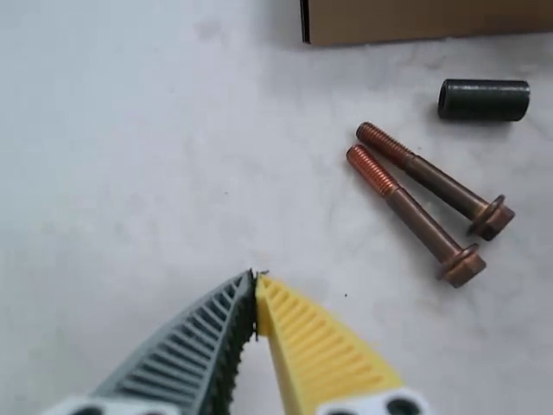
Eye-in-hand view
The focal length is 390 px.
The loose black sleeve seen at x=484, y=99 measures 18 millimetres across.
